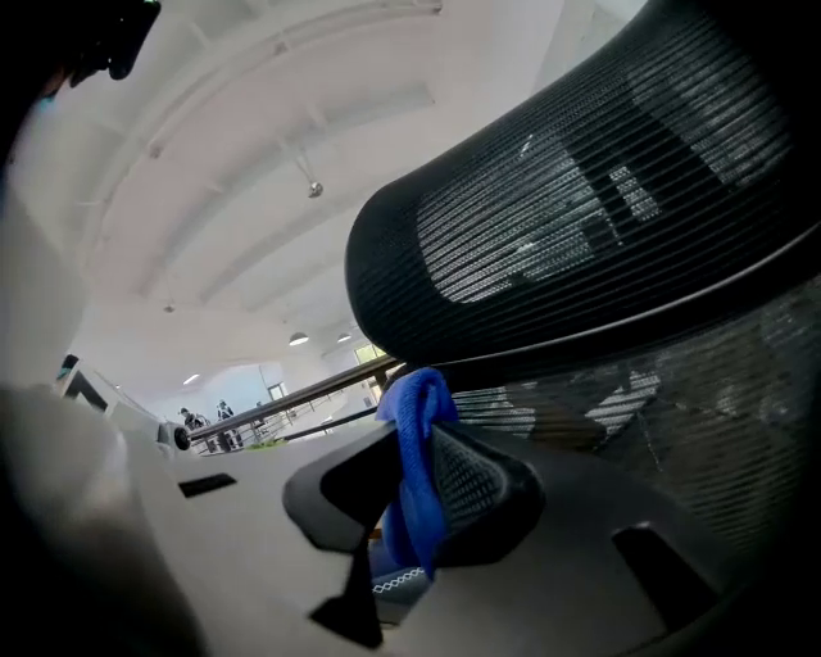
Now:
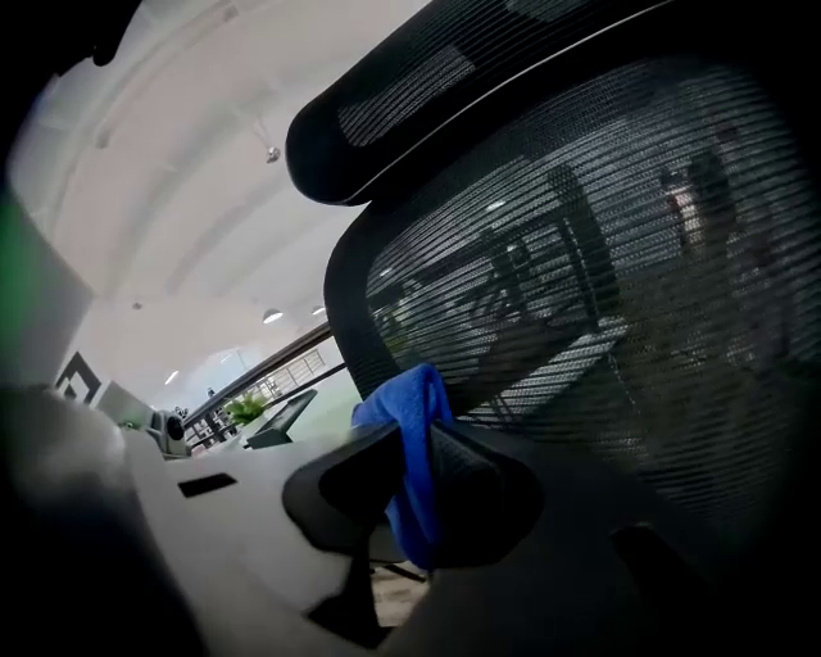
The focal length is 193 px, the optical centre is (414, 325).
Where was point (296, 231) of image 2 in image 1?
[331, 262]
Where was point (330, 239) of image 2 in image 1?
hidden
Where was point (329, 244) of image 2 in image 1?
hidden
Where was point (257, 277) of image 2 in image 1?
[289, 301]
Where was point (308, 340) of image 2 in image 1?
[337, 382]
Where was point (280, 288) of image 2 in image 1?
[310, 313]
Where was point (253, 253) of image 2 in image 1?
[288, 278]
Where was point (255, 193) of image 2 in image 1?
[296, 222]
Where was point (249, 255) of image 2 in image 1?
[284, 280]
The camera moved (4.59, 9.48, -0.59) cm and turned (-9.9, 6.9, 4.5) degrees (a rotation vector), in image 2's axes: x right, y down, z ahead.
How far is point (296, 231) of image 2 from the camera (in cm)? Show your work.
Same point in image 1: (331, 262)
Lens distortion: too large to triangulate
Depth ≈ 360.0 cm
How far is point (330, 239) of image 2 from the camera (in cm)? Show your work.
Same point in image 1: hidden, so can't triangulate
Depth ≈ 443.9 cm
